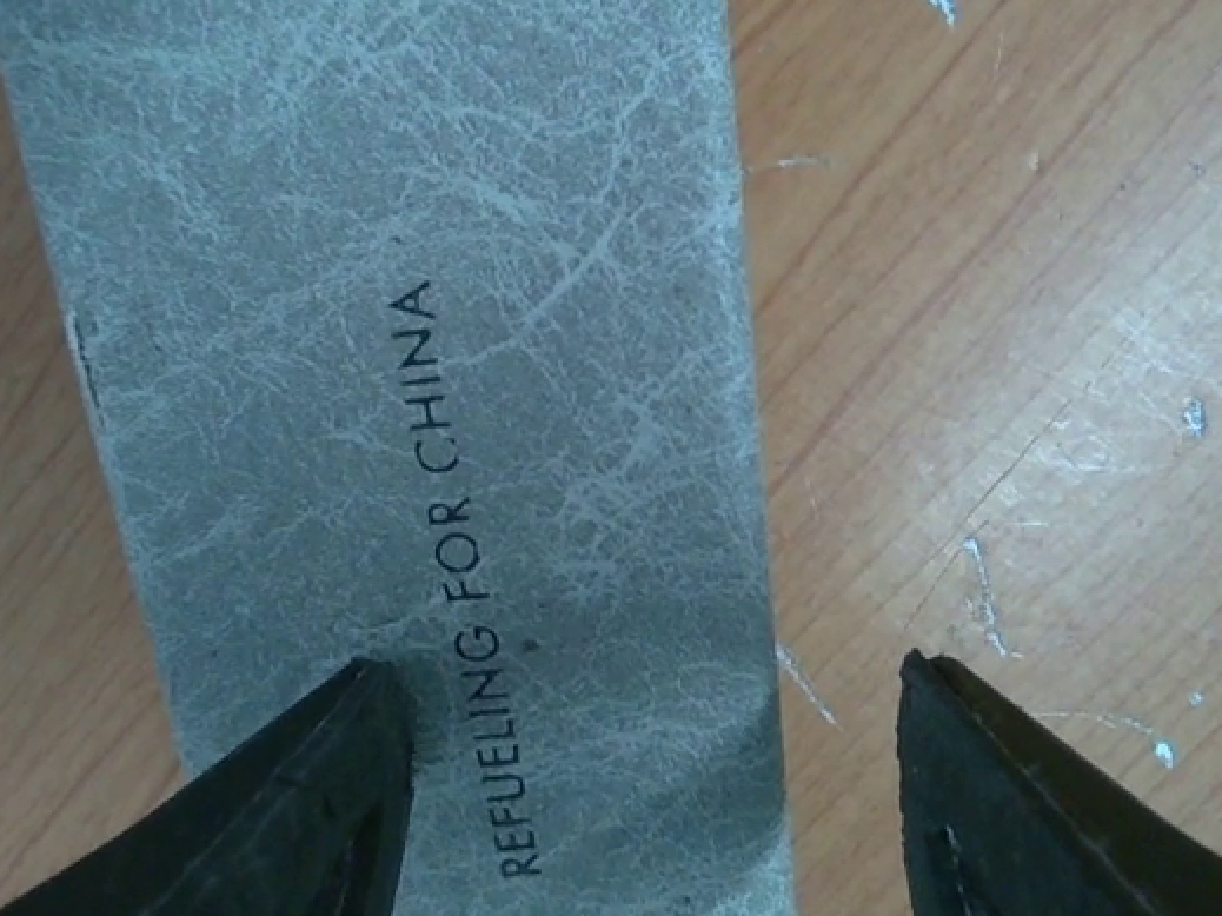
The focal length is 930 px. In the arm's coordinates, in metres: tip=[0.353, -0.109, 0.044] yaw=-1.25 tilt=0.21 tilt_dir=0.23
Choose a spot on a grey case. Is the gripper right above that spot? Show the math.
Grey case: at (370, 93)
Where the gripper would land: (649, 707)
Gap right in the image ≈ -0.025 m
Gap up in the image ≈ 0.062 m
Image right, in the arm's axes = (cos(yaw), sin(yaw)) = (cos(-1.25), sin(-1.25)) = (0.315, -0.949)
Image up, in the arm's axes = (-sin(yaw), cos(yaw)) = (0.949, 0.315)
Move = gap right * image right + gap up * image up = -0.025 * (0.315, -0.949) + 0.062 * (0.949, 0.315) = (0.051, 0.043) m
Goal = tip + move = (0.353, -0.109) + (0.051, 0.043) = (0.404, -0.066) m
Distance to move = sqrt(0.051^2 + 0.043^2) = 0.067 m
Lined up (within 0.02 m)? 0.067 >= 0.02, so no
